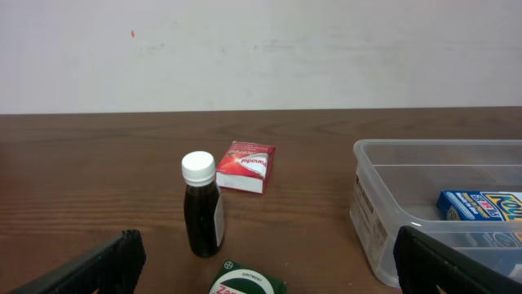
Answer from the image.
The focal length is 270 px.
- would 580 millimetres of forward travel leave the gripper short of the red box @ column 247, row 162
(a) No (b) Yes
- a
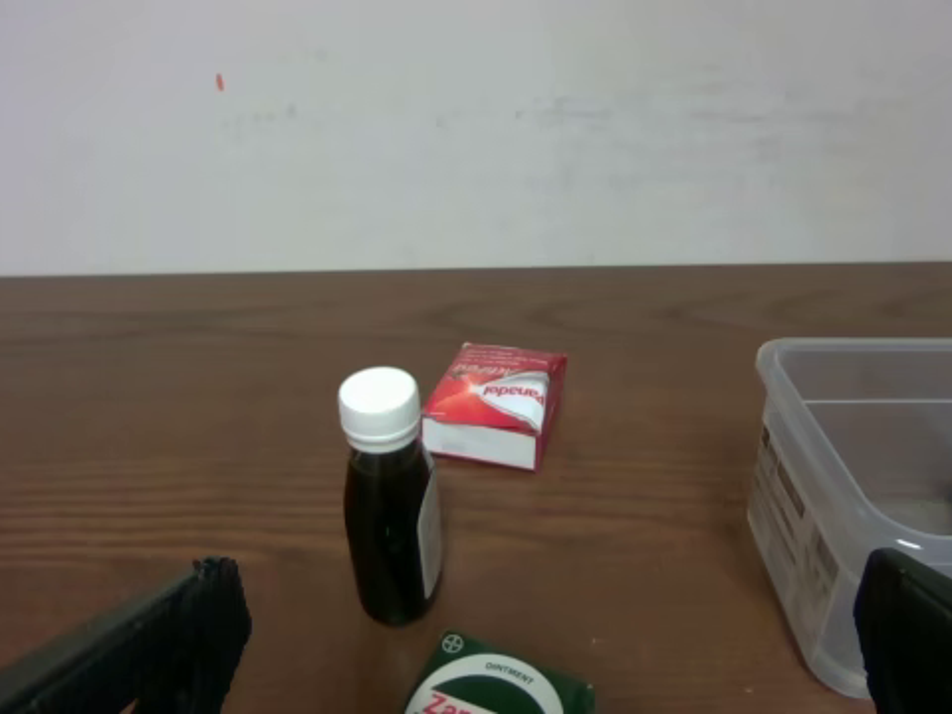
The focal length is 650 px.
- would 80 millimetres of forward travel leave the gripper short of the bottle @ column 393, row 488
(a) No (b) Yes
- b
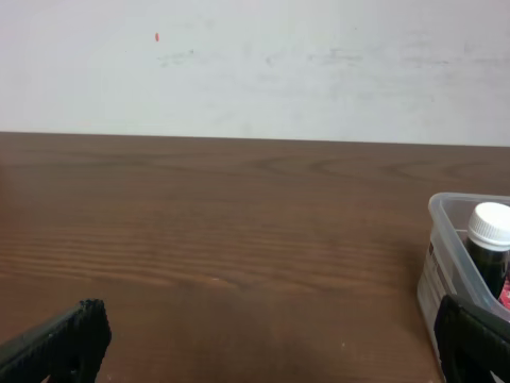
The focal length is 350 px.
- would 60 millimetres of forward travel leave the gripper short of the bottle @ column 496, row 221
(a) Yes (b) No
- a
